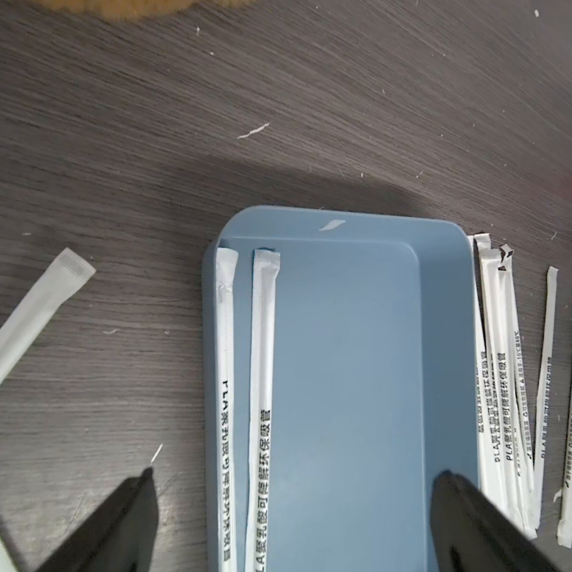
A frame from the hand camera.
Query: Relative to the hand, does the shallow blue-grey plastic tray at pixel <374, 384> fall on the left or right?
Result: Right, I think.
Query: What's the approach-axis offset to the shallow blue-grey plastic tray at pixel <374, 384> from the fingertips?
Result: It's 14.4 centimetres.
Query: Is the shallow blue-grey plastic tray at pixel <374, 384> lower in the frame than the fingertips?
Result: No.
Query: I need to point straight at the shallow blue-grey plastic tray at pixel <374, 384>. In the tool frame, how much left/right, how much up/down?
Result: It's 6.2 centimetres to the right and 8.8 centimetres down in the gripper's frame.
